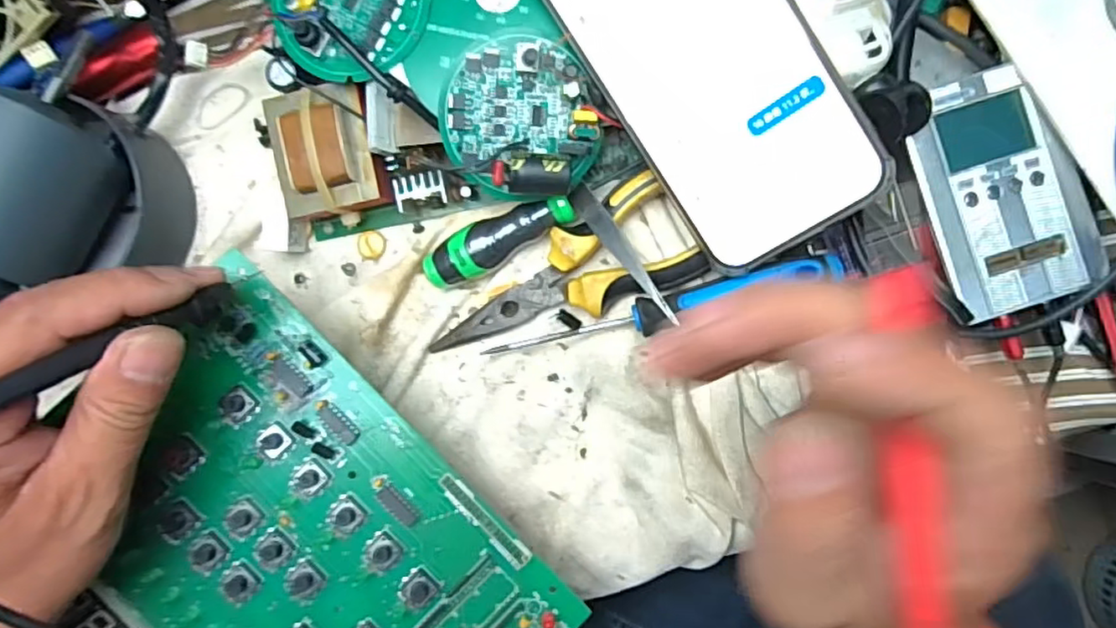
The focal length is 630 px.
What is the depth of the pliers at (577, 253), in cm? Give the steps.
Edge pixels: (428, 348), (708, 263)
Actual span across the view ≈ 13.9 cm
Apparent span = √((708 − 428)² + (348 − 263)²) = 293 px
Distance = focal length × actual span ÷ apparent span = 630 × 13.9 ÷ 293 = 29.9 cm
